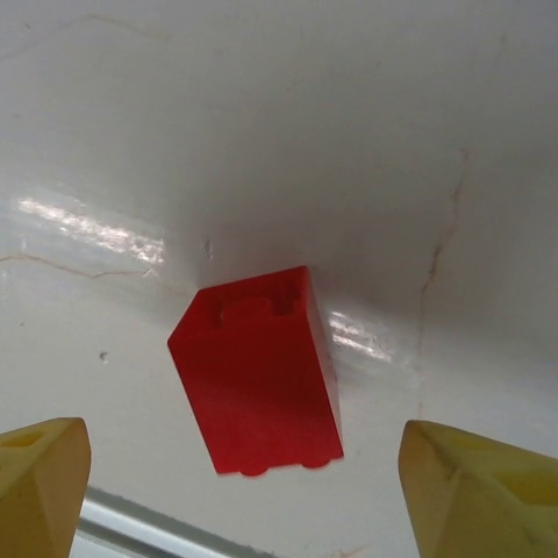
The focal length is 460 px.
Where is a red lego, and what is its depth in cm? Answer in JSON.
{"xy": [248, 343], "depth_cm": 9.8}
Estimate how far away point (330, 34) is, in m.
0.10
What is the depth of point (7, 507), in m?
0.06
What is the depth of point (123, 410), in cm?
14.9
